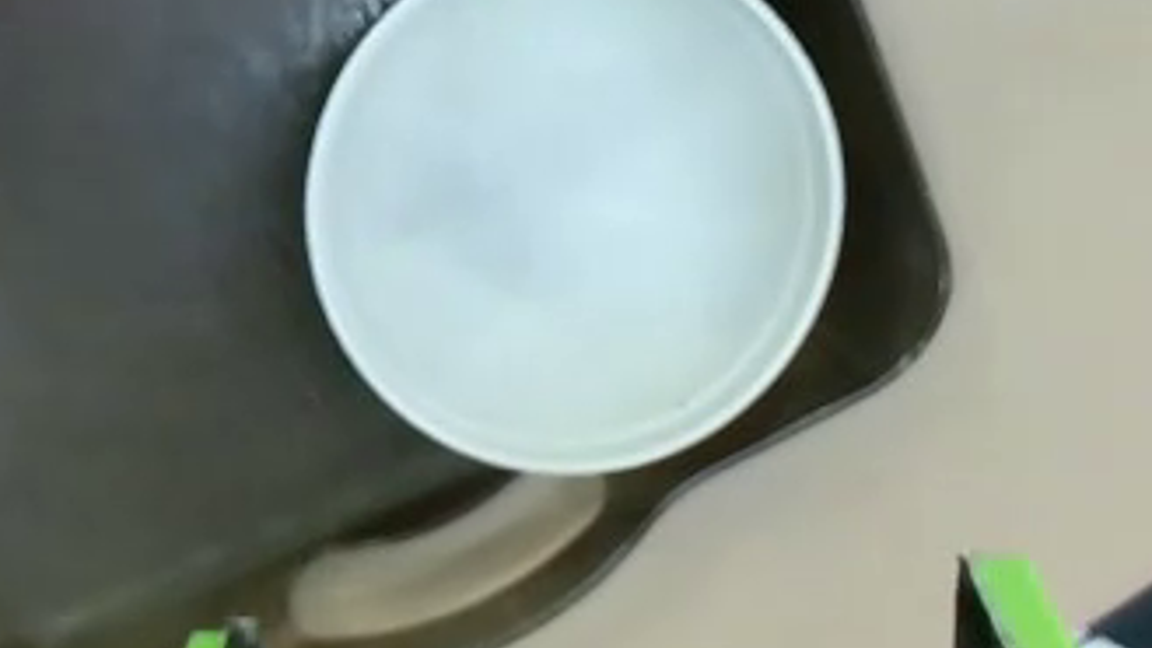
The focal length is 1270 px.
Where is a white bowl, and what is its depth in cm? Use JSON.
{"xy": [572, 190], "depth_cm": 30.3}
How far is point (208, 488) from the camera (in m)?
0.314
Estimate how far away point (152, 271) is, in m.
0.306
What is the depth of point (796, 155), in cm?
29.0
